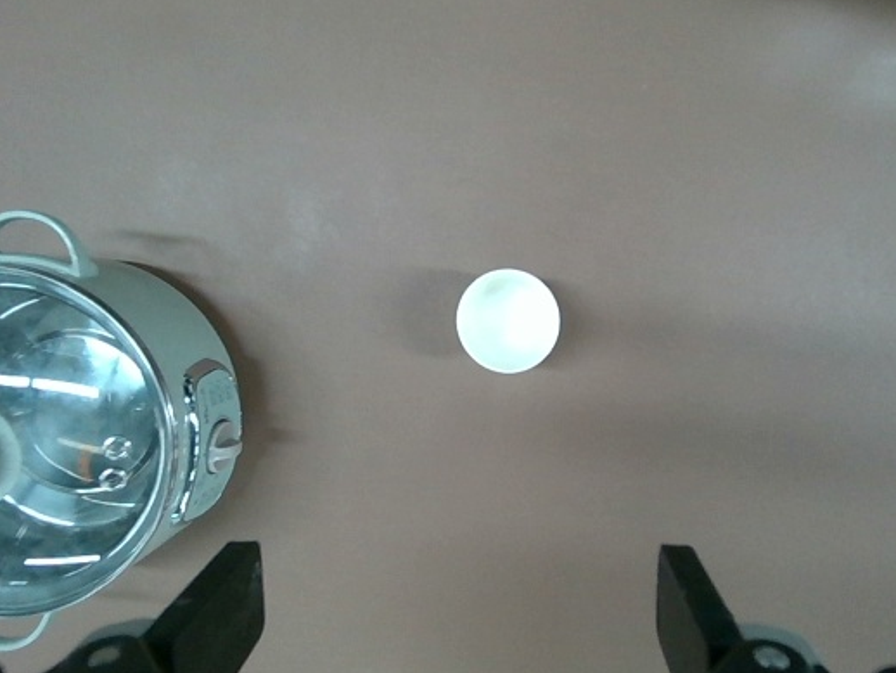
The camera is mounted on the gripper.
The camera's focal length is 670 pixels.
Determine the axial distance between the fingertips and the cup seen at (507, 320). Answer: 36 centimeters.
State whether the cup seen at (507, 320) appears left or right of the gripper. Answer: Right.
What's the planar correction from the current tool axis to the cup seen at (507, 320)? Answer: 1 centimeter to the right; 4 centimeters up.
